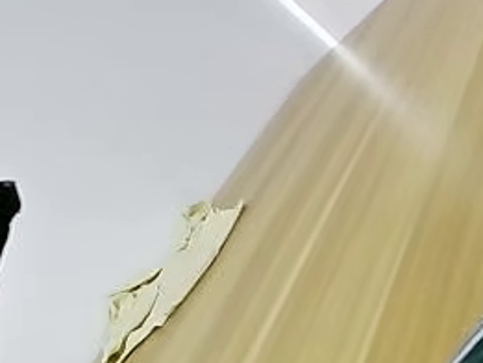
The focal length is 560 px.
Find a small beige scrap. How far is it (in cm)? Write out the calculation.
Pixel: (141, 308)
Edges: (104, 348), (224, 209)
Size in the image = √((224 - 104)² + (348 - 209)²) = 184 px
True size ≈ 21.1 cm
Depth = focal length × true size / size in the image = 560 × 21.1 / 184 = 64.2 cm
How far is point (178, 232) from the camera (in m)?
0.754
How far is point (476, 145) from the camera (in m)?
0.318
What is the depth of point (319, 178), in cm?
52.0
